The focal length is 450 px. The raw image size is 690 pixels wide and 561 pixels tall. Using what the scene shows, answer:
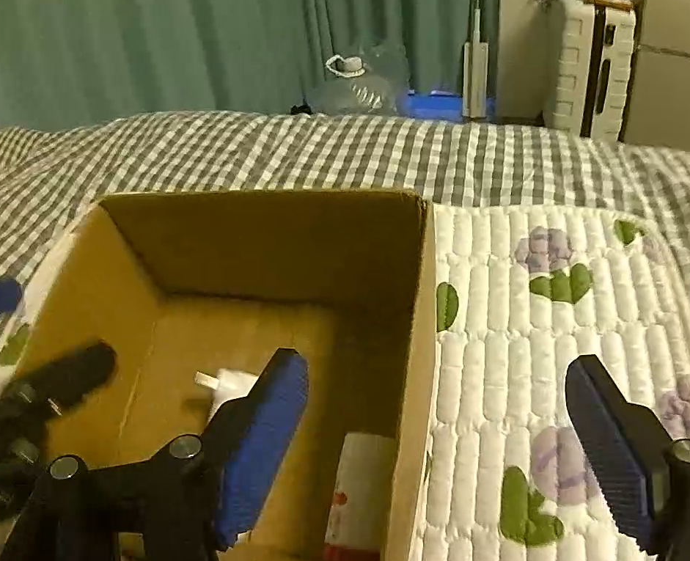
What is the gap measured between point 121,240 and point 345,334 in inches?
6.72

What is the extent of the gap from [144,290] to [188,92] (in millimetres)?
1230

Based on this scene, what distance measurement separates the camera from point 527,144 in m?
0.40

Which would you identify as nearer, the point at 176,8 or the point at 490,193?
the point at 490,193

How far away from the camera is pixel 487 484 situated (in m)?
0.22

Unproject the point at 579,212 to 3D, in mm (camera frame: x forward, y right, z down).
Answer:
(320, 184, -52)

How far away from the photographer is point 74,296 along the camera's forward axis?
0.829 ft

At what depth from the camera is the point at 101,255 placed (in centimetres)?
27.5

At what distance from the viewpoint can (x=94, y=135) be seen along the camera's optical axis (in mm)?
563

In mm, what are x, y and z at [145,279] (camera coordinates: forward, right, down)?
(323, -154, 2)

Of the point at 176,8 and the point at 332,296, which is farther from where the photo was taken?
the point at 176,8

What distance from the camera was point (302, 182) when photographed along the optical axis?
41.2cm

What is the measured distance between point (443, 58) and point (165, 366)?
1.99 meters

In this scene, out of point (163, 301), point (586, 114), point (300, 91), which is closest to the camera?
point (163, 301)

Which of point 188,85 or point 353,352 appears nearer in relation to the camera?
point 353,352

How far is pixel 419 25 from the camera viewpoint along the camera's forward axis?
178.2 cm

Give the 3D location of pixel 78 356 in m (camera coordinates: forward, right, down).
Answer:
(0.147, -0.101, 0.030)

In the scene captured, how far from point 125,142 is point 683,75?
5.498ft

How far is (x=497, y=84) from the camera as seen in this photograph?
1845 mm

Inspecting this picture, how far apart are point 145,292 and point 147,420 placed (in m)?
0.09

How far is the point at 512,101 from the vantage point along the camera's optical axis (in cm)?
186.9

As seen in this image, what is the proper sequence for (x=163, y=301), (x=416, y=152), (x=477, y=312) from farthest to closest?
(x=416, y=152) > (x=163, y=301) > (x=477, y=312)

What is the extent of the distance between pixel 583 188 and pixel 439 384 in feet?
0.70
